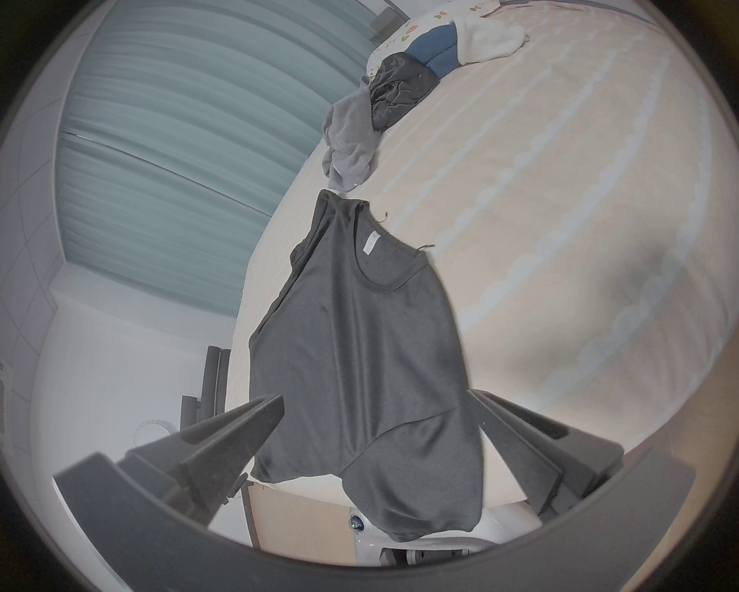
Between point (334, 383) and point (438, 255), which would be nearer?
point (438, 255)

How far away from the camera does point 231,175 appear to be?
3.829 feet

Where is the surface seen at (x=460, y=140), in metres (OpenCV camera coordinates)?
(0.116, -0.195, 0.197)

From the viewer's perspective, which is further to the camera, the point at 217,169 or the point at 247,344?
the point at 217,169

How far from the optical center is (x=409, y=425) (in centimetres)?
15.2

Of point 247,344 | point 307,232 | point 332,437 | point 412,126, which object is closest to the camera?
point 332,437

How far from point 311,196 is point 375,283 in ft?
1.663

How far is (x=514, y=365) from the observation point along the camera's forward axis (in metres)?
0.112

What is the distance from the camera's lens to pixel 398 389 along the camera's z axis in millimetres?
174

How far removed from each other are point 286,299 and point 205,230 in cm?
167.4

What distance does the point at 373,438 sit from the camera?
0.555 ft

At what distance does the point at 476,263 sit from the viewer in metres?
0.154

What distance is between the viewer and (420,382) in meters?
0.159

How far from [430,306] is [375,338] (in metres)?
0.073

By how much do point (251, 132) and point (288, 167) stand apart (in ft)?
1.224

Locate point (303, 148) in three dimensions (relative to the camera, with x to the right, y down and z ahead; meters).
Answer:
(-0.468, -1.054, 1.188)

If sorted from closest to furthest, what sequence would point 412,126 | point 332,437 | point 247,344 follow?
1. point 332,437
2. point 412,126
3. point 247,344

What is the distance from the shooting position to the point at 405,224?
0.230m

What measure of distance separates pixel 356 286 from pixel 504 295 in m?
0.177

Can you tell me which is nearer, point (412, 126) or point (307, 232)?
point (412, 126)

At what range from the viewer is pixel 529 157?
12.9cm

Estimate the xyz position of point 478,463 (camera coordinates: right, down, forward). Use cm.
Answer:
(7.6, 11.6, 10.3)

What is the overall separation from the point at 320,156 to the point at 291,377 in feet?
2.856
